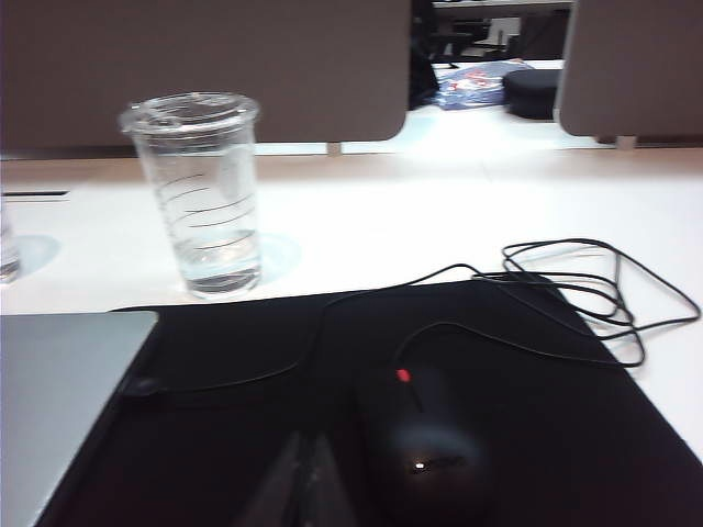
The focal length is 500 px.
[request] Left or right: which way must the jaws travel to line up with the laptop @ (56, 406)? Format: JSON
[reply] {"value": "left"}
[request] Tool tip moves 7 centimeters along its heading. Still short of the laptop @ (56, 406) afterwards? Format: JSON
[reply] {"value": true}
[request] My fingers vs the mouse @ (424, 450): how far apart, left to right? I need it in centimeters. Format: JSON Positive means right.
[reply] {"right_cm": 3.8}
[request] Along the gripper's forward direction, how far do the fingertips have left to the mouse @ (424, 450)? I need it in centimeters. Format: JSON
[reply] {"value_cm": 9.1}
